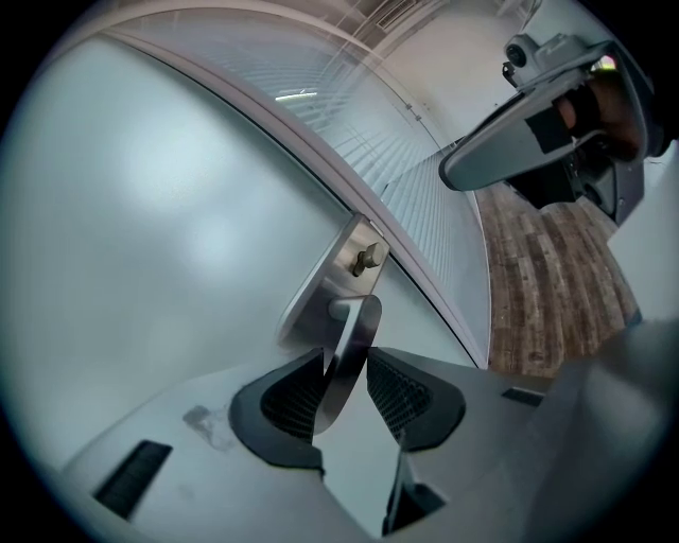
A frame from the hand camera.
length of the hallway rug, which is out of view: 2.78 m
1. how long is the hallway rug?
the hallway rug is 2.78 m long.
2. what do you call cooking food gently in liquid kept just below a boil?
simmering
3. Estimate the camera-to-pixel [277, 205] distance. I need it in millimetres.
175mm
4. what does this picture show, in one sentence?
a wide fisheye view of a two-fingered gripper at a metal lever handle on a pale door.
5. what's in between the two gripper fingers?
the metal lever handle
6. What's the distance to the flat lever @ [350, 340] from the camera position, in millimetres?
99mm
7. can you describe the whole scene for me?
a gripper with two dark, textured fingers is closing around a metal lever handle on a pale, frosted-looking door. past the door's edge there's a glass panel with blind-like stripes and a wood-look floor. another grey device with a camera-like part on it shows at the upper right.
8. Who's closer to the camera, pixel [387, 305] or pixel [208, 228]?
pixel [208, 228]
